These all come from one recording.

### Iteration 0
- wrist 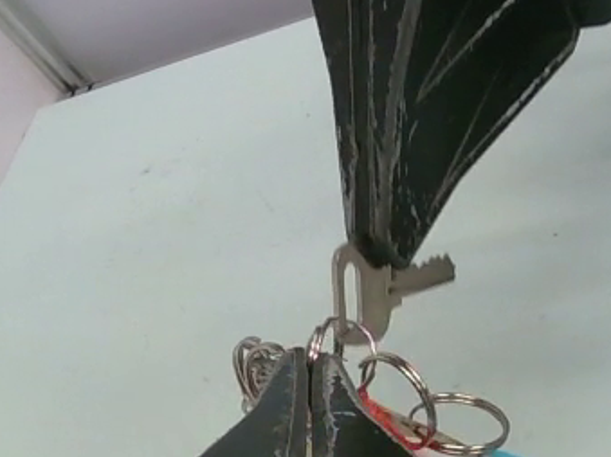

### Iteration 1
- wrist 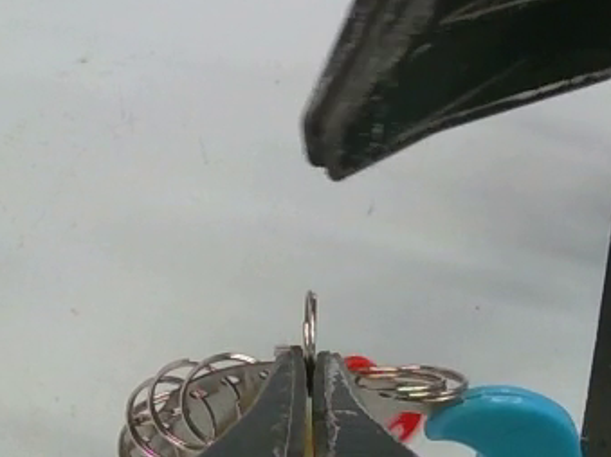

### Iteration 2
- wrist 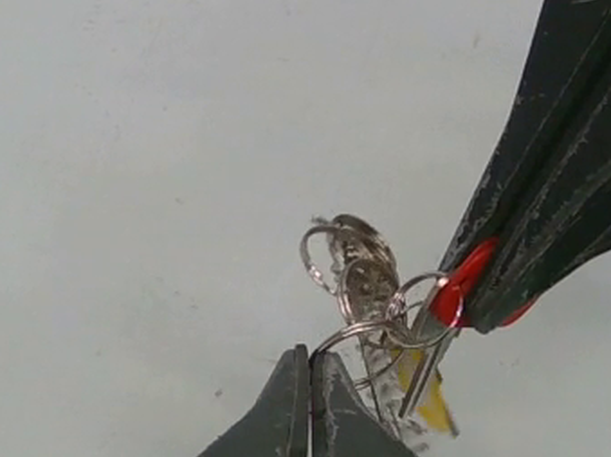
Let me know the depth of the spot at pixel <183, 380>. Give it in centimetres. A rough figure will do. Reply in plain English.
The spot at pixel <183, 380> sits about 41 cm away.
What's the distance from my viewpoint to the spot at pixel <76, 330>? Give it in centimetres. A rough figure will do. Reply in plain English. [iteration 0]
It's 62 cm away.
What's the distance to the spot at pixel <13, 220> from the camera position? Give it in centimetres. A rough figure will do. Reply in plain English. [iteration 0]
78 cm.
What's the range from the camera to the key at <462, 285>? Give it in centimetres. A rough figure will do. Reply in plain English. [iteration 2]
The camera is 15 cm from the key at <462, 285>.
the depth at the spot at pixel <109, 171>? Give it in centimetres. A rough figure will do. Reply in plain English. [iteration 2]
Looks like 49 cm.
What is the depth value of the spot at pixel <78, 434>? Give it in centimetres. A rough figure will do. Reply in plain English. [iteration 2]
About 41 cm from the camera.
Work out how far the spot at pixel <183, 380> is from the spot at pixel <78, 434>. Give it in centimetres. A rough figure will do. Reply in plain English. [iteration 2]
~7 cm
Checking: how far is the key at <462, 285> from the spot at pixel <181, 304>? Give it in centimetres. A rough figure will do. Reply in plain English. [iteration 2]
My estimate is 31 cm.
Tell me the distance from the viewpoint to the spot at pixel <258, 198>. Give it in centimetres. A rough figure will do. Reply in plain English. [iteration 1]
It's roughly 52 cm from the lens.
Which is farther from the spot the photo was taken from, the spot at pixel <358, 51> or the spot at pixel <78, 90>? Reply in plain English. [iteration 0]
The spot at pixel <78, 90> sits farther back.
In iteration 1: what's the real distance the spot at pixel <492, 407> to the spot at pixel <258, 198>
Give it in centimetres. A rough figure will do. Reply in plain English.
roughly 36 cm
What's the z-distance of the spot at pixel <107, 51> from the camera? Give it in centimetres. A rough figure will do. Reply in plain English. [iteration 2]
It's about 55 cm away.
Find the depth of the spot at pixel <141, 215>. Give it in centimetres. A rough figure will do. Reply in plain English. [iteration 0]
The spot at pixel <141, 215> sits about 68 cm away.
